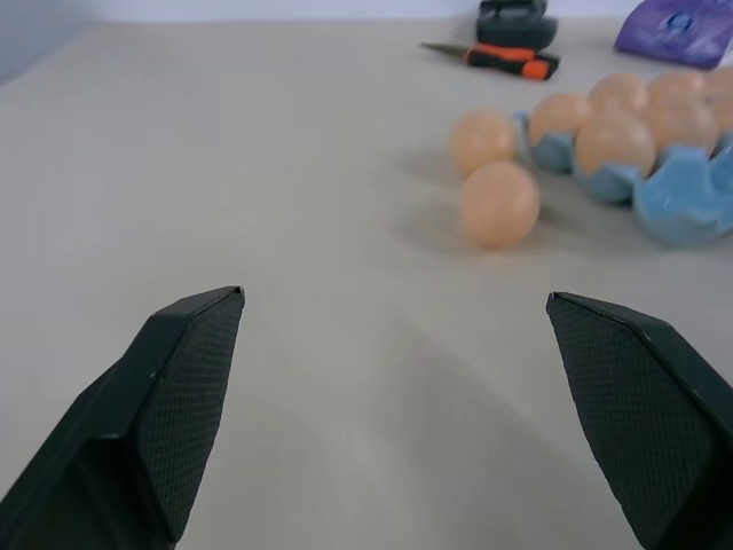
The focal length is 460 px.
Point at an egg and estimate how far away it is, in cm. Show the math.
Position in the image: (499, 199)
Opposite edges: (460, 205), (540, 205)
Apparent size = 540 - 460 = 80 px
Real size ≈ 3.8 cm
Distance = focal length * real size / apparent size = 460 * 3.8 / 80 = 21.9 cm
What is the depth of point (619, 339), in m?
0.076
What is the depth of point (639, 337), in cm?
7.2
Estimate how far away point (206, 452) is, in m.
0.079
